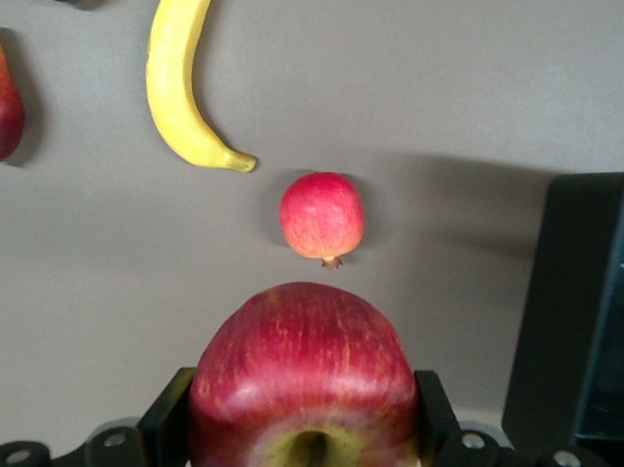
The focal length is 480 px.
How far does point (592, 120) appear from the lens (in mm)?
432

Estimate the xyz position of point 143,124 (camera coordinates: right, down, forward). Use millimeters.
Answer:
(-158, -104, 454)

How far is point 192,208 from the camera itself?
47.1 centimetres

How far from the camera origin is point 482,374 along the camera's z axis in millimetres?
498

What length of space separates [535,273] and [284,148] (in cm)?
27.1

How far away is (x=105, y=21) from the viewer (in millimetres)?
433

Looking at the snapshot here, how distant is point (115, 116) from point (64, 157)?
2.56 inches

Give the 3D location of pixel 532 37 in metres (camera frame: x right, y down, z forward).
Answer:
(0.202, -0.180, 0.417)

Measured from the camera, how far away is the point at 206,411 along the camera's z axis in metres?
0.127

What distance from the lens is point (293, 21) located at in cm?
42.5

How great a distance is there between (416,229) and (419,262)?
0.112 feet

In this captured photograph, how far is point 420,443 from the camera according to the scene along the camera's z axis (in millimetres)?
136

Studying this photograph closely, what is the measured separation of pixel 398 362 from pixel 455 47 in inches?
14.67

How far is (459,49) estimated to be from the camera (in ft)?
1.388

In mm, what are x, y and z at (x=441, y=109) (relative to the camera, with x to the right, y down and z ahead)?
(121, -117, 437)

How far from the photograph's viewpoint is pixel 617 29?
1.353ft

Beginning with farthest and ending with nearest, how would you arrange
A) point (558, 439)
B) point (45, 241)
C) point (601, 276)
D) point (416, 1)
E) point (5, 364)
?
point (5, 364) > point (45, 241) > point (416, 1) > point (558, 439) > point (601, 276)

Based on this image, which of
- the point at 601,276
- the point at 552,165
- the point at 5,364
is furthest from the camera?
the point at 5,364

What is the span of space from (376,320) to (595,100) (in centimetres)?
40.8

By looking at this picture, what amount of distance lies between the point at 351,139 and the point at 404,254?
12.5 centimetres

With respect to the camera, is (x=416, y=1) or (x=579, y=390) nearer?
(x=579, y=390)

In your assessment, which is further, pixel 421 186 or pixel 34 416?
pixel 34 416
